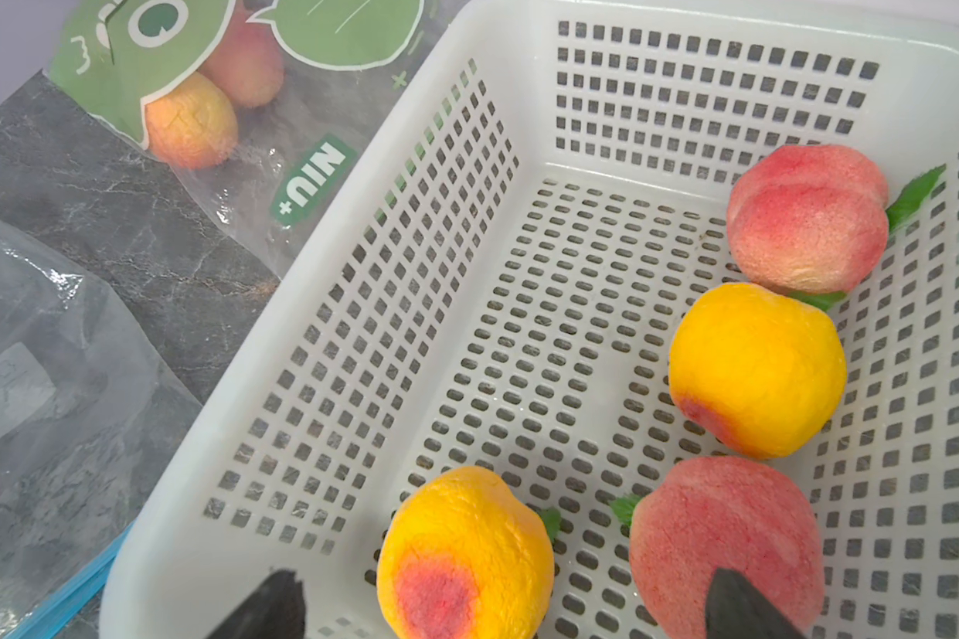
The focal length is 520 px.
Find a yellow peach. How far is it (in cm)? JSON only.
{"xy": [464, 569], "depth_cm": 19.2}
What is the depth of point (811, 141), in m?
0.28
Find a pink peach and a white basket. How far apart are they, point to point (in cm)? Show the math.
Pink peach: at (726, 549), depth: about 18.1 cm
White basket: at (171, 501), depth: about 18.9 cm
Gap in the image plane: about 19.9 cm
Depth gap = 18.9 - 18.1 = 0.8 cm
Total distance = sqrt(gap in the image plane^2 + depth gap^2) = sqrt(19.9^2 + 0.8^2) = 19.9 cm
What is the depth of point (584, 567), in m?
0.25
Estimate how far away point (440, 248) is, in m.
0.30
